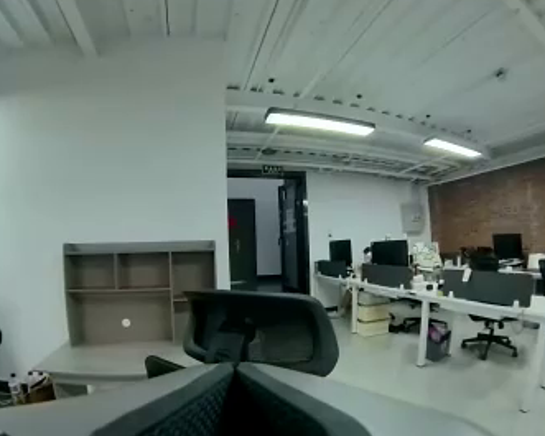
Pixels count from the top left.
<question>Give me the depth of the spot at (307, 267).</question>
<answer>4732 mm</answer>
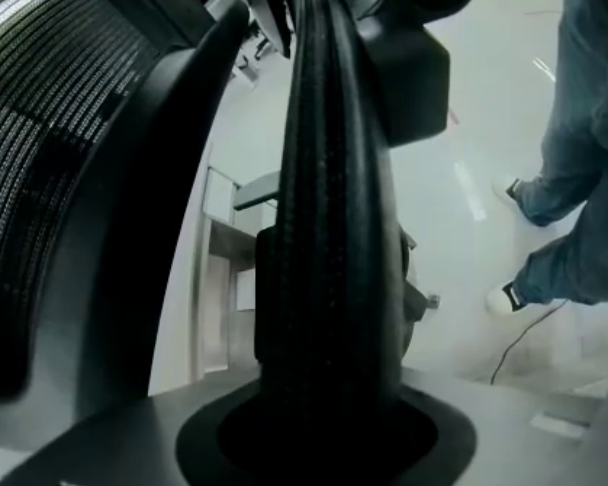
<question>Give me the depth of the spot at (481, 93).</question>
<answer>944 mm</answer>
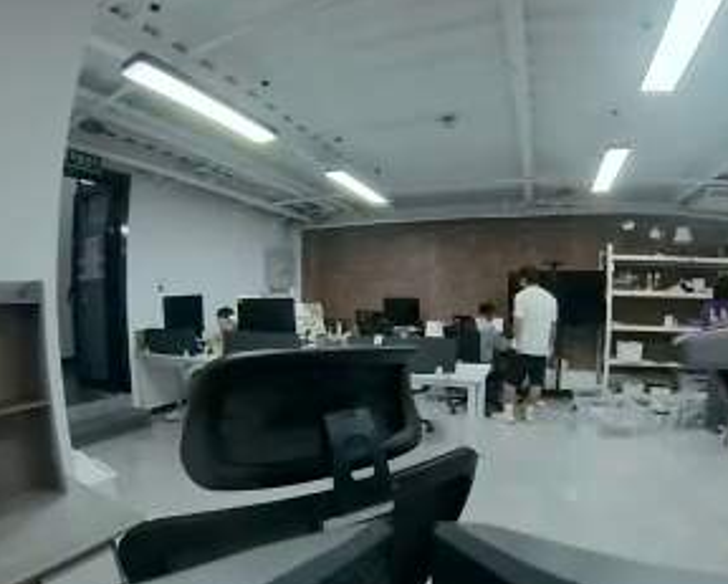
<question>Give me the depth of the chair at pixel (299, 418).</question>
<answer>463 mm</answer>
